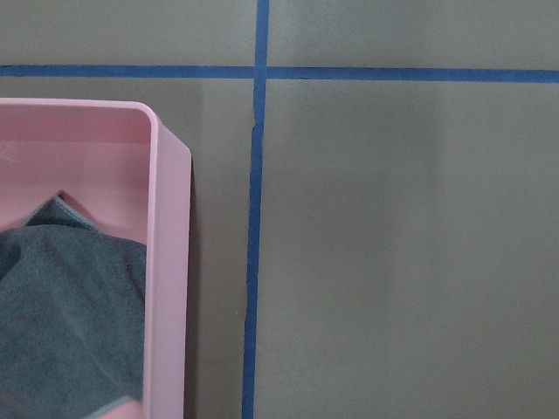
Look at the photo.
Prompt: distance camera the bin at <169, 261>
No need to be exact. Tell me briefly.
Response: Roughly 11 inches.

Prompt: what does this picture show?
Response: a pink bin with a dark grey cloth in it, sitting on a grey surface marked with blue lines.

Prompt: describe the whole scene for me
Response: a pink plastic bin sits at the left edge, partly out of frame, with a crumpled dark grey-green cloth inside. the surface around it is plain grey, with blue tape-like lines crossing near the top. the right side of the surface is empty.

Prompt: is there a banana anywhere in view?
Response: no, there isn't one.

